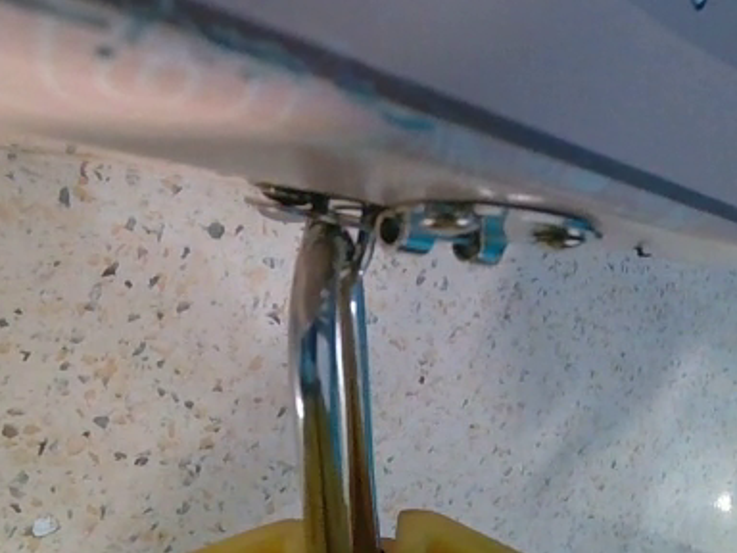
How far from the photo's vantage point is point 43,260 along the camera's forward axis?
0.403ft

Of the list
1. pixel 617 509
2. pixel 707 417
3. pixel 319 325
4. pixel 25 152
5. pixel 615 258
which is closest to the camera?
pixel 319 325

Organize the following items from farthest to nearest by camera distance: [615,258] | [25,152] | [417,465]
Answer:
[615,258]
[417,465]
[25,152]

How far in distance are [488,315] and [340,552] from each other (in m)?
0.150

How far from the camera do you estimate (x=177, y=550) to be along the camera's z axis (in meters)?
0.152

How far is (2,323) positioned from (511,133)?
10.1 centimetres

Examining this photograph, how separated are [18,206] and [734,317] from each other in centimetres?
32.3

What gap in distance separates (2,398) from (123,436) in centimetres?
2.5

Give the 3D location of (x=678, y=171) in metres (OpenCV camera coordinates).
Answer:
(0.026, -0.009, 0.062)

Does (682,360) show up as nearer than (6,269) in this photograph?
No

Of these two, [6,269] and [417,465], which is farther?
[417,465]

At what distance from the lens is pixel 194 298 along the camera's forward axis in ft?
0.475

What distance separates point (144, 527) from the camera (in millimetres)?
146

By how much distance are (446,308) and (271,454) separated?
0.063 meters

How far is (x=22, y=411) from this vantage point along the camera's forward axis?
0.125 m

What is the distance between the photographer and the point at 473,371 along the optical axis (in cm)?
21.3

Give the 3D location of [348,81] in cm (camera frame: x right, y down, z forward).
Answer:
(-0.1, -1.0, 4.0)

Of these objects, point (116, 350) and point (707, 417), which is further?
point (707, 417)

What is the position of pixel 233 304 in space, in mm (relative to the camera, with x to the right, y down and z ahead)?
(-28, 6, 152)

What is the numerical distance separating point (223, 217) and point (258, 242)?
0.010 m

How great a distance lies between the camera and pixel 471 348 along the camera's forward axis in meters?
0.211

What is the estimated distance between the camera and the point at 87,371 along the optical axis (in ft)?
0.433

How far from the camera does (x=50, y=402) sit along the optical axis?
128 millimetres
